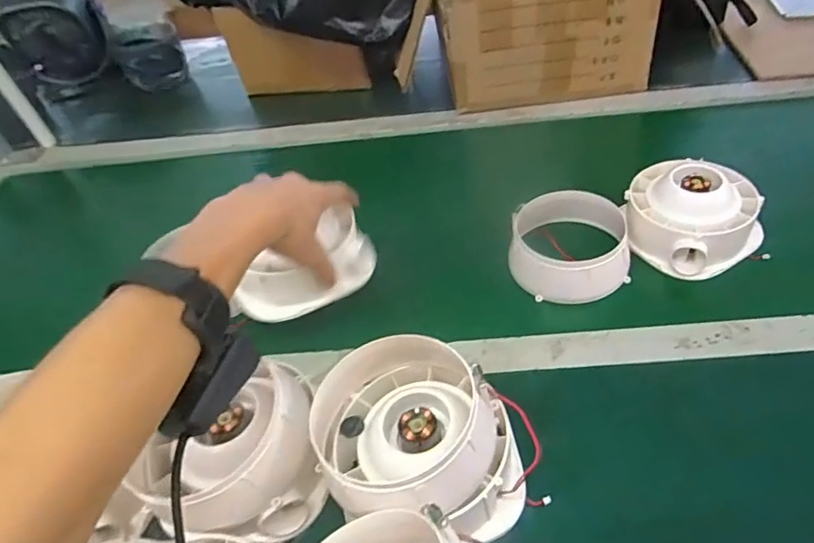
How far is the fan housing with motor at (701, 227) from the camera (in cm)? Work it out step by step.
Opposite edges: (622, 207), (762, 207)
Physical span ≈ 14.9 cm
Apparent span = 762 - 622 = 140 px
Focal length ≈ 530 px
Depth = focal length * physical span / apparent span = 530 * 14.9 / 140 = 56.4 cm
